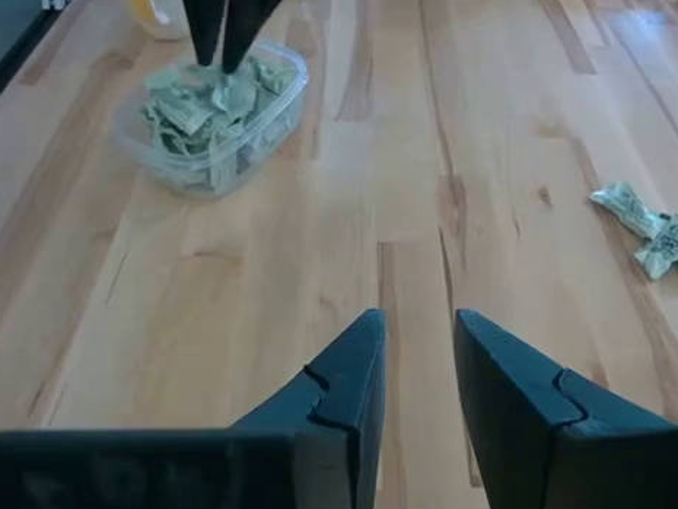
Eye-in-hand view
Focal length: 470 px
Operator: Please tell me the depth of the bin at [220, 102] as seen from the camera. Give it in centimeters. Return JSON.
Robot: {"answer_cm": 34.0}
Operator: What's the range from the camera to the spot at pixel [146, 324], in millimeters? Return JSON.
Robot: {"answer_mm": 292}
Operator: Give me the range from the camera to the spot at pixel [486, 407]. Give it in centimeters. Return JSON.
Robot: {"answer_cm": 8.7}
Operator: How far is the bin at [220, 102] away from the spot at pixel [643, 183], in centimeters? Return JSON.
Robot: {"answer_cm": 32.3}
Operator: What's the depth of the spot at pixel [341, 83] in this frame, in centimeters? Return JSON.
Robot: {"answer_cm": 43.2}
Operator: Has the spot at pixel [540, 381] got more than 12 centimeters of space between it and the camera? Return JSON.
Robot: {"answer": false}
